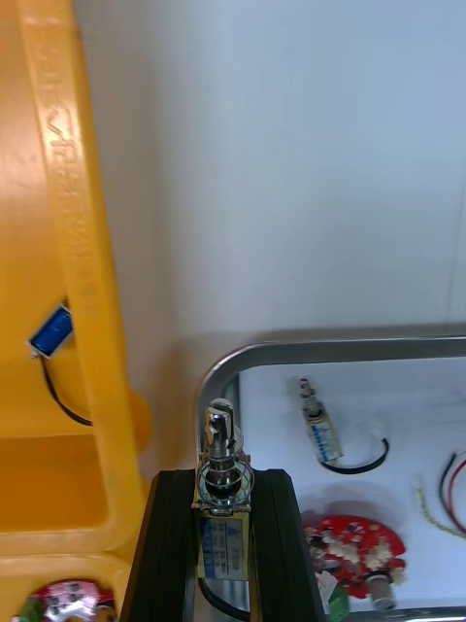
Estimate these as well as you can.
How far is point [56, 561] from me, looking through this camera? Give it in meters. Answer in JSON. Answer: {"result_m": 0.180}
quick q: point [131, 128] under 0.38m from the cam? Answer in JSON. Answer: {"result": true}
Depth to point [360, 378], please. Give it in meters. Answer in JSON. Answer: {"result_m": 0.228}
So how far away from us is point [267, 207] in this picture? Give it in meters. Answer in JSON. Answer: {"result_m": 0.202}
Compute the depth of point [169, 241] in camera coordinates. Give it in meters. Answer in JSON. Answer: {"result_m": 0.206}
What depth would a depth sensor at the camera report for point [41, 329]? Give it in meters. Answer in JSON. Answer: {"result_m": 0.201}
